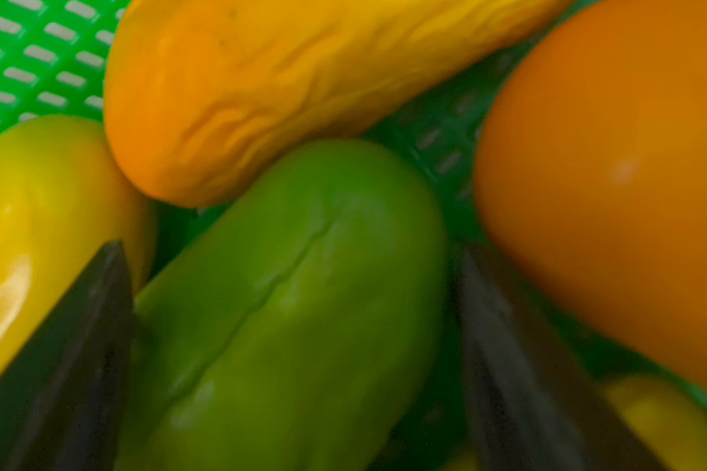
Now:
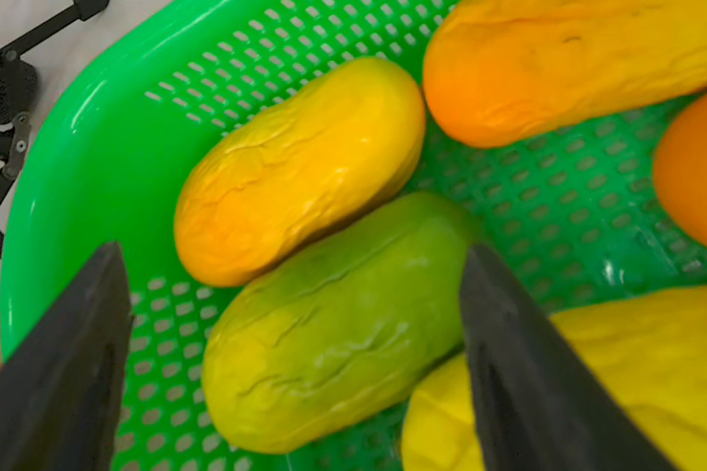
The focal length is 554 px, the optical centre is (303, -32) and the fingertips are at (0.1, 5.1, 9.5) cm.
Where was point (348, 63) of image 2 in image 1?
[4, 137]
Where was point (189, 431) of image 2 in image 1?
out of view
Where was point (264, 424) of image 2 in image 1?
out of view
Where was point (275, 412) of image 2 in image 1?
out of view
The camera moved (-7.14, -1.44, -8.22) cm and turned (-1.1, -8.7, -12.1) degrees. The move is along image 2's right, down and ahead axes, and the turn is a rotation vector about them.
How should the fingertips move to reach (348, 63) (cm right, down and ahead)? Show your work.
Match in image 1: (4, 137)
Lens distortion: small
Corrected for the turn = (4, 137) rotated by (1.1, 8.7, 12.1) degrees = (81, 61)
Shift in x = 81 − 348 = -267 px
Pixels from centre = 81 − 303 = -222 px
Depth = (focal length × move right − pixels from centre × move ahead) / shift = (554 × (-7.14) − (-222) × (-8.22)) / (-267) = (-3955.56 − 1824.84) / (-267) = -5780.4 / (-267) = 21.6 cm
Right of the camera ≈ 1.8 cm
Down from the camera ≈ 3.4 cm
From the fingertips = (right, down, depth) − fingertips = (1.8, 3.4, 21.6) − (0.1, 5.1, 9.5) = (1.7, -1.7, 12.1) cm
Would closing now pinch that exact spot? no
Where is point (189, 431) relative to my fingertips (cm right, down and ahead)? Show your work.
Match in image 1: out of view, so can't triangulate
Estimated depth ≈ 18.7 cm
Right of the camera ≈ -3.9 cm
Down from the camera ≈ 14.6 cm
From the fingertips = (right, down, depth) − fingertips = (-3.9, 14.6, 18.7) − (0.1, 5.1, 9.5) = (-4.0, 9.5, 9.2) cm
Would closing now pinch that exact spot? no
